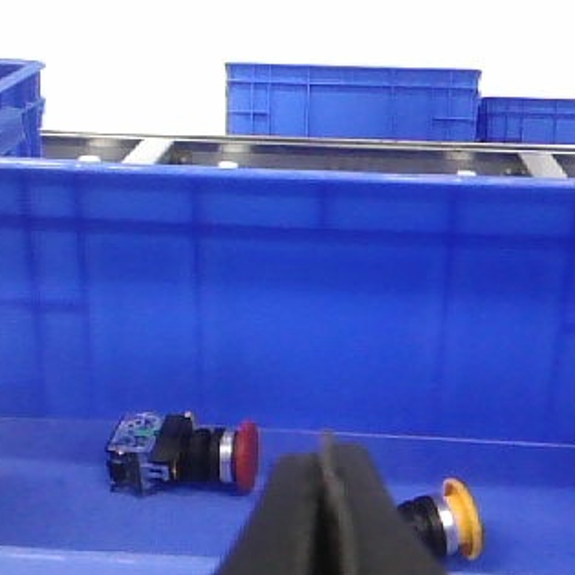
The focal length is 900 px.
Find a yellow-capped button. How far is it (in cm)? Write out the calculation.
Location: (444, 522)
Endpoints: (432, 495), (467, 559)
Span in the image = √((467 − 432)² + (559 − 495)²) = 73 px
Actual span ≈ 3.4 cm
Distance = focal length × actual span / span in the image = 900 × 3.4 / 73 = 41.9 cm
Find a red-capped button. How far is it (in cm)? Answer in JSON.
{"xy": [184, 455], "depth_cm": 48.0}
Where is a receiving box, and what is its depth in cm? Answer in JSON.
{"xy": [127, 568], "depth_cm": 19.7}
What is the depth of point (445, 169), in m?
1.16
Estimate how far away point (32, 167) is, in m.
0.49
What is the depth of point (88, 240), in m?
0.50
